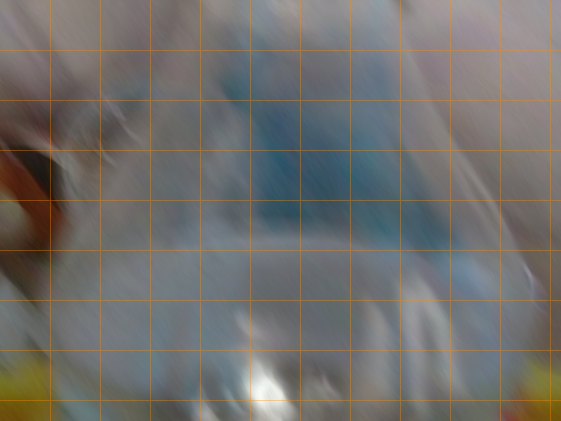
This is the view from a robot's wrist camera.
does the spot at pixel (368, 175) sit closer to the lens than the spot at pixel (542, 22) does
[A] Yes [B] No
A
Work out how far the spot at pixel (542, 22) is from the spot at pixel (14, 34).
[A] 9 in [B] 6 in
B
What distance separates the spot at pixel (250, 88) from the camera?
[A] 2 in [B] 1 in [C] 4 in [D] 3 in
D
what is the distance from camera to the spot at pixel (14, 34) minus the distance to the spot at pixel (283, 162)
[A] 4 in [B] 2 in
A
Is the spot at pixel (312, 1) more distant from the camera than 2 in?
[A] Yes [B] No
A
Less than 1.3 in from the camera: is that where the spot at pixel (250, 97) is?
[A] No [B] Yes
A
